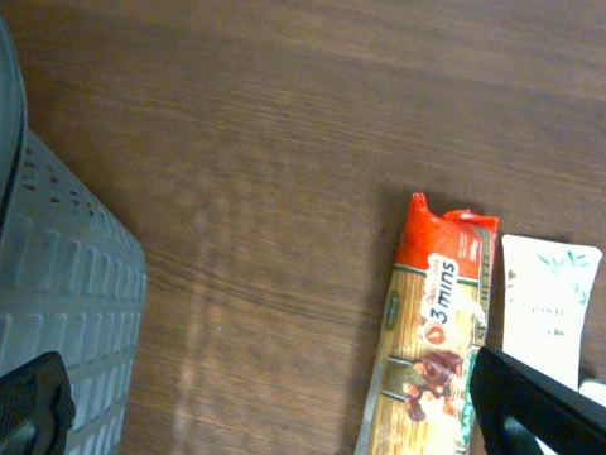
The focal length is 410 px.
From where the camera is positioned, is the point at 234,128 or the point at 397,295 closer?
the point at 397,295

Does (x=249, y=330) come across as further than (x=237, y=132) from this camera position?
No

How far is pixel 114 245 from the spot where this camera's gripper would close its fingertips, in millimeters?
208

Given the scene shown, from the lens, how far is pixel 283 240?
38.8 centimetres

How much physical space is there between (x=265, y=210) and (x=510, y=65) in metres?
0.296

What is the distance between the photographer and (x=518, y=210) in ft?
1.318

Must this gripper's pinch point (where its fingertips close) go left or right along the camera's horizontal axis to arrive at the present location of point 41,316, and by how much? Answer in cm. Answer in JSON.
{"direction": "left", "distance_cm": 10.6}

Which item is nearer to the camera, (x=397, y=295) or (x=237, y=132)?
(x=397, y=295)

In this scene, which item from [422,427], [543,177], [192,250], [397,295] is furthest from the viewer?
[543,177]

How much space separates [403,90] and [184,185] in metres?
0.242

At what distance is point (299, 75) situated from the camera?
16.89 inches

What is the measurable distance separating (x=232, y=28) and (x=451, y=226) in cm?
30.8

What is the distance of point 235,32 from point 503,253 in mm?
351

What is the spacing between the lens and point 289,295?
0.377 metres

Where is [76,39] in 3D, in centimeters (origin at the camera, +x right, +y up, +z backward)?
(-25.0, 20.8, -43.3)

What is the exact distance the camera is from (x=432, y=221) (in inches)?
13.79

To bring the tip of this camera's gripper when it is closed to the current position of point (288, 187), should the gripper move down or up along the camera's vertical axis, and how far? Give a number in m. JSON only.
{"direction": "up", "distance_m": 0.073}

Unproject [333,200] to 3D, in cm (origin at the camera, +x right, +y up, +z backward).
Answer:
(2.9, 2.6, -39.9)

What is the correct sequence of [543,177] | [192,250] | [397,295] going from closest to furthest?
[397,295] < [192,250] < [543,177]

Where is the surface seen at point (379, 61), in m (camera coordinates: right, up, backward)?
(0.079, 0.174, -0.435)

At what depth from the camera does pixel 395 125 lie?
419 millimetres

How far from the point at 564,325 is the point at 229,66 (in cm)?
39.8

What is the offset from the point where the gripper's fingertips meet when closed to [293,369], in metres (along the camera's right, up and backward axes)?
(-0.001, -0.092, -0.267)

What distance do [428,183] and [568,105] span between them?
6.62 inches

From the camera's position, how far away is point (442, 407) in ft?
1.046

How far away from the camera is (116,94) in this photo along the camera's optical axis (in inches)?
16.48

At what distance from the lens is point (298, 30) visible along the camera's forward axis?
17.39 inches
